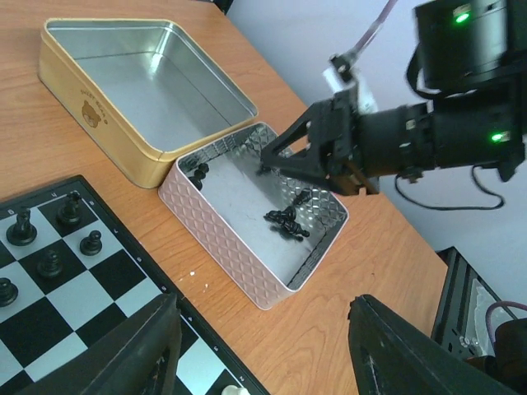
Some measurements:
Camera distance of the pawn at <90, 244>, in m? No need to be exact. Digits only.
0.24
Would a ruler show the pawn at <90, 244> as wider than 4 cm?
nope
